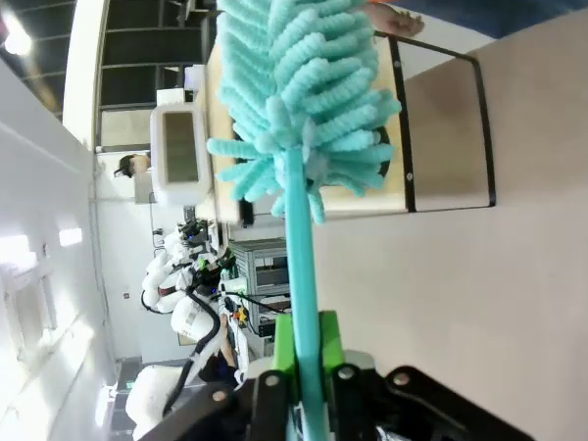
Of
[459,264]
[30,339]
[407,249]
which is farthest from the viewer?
[30,339]

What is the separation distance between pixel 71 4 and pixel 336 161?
5.714 meters

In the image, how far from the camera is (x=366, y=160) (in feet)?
0.486

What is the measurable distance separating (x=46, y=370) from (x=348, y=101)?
3.498 metres

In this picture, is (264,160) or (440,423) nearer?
(440,423)

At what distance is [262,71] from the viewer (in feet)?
0.479

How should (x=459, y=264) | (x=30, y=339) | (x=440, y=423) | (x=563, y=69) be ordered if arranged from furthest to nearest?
(x=30, y=339) → (x=459, y=264) → (x=563, y=69) → (x=440, y=423)

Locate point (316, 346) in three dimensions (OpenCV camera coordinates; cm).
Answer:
(0.8, 4.4, 12.0)

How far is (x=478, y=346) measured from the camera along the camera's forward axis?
1.648 ft

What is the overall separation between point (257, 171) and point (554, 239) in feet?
1.312

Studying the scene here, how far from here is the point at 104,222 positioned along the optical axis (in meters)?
5.304

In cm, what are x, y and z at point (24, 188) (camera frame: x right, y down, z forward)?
(-253.7, -32.2, 268.7)

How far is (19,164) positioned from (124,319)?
3.317m

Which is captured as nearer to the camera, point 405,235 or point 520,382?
point 520,382

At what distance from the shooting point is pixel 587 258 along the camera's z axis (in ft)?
1.016

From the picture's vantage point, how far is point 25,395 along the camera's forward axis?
191.0 cm

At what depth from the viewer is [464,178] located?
1.705 feet

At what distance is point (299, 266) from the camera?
127 mm

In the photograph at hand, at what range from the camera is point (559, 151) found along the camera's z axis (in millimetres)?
339

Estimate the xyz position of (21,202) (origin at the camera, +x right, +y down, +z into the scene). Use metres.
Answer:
(-2.486, -0.186, 2.579)

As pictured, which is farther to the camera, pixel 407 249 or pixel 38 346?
pixel 38 346

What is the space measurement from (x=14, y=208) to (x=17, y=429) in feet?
6.028

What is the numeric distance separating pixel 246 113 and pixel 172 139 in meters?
0.316
